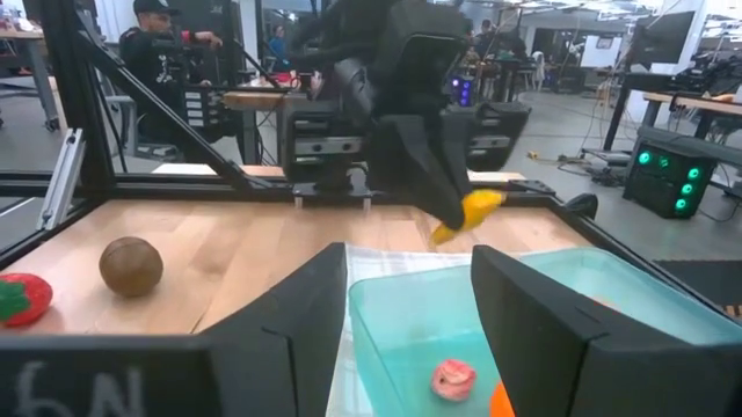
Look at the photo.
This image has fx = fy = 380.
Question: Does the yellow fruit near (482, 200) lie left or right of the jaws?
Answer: Right

